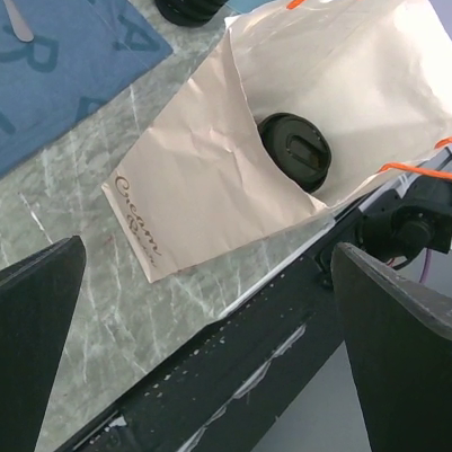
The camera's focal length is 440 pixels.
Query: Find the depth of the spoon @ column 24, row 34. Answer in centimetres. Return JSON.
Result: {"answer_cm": 45.8}
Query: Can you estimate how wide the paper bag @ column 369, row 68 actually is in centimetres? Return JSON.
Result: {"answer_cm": 11.6}
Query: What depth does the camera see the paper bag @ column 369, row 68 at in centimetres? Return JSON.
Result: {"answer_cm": 40.5}
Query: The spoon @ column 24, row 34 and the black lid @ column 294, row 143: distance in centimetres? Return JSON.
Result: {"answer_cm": 30.3}
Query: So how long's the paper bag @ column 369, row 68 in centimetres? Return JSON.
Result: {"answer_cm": 33.8}
